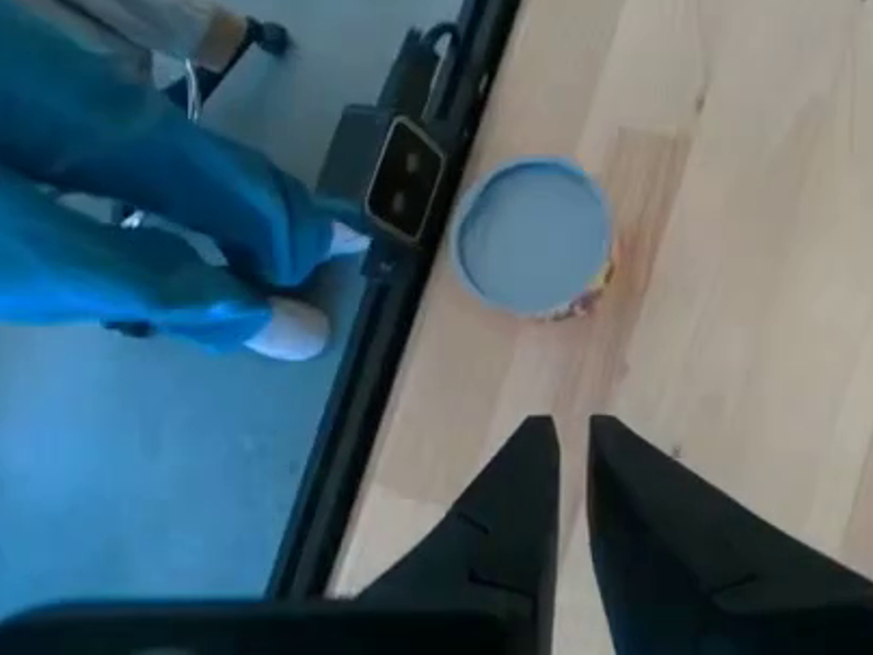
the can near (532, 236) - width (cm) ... 6
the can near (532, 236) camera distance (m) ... 0.28
